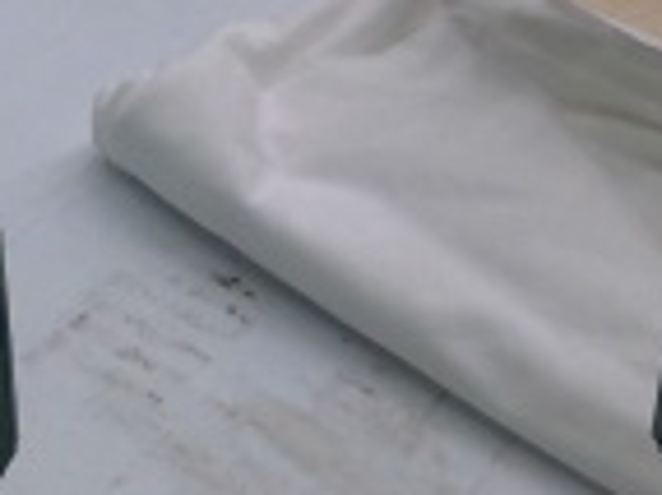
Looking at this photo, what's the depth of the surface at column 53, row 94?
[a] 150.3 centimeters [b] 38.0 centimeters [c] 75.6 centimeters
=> b
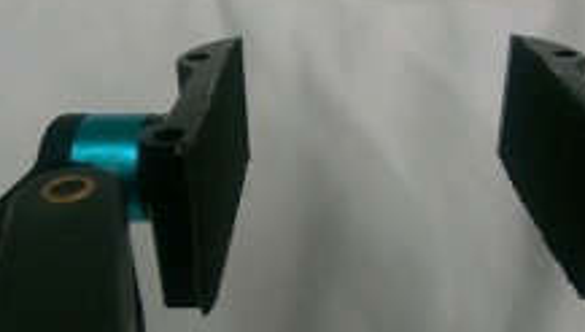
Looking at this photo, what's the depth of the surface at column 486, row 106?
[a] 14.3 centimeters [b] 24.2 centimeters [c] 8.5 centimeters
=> a
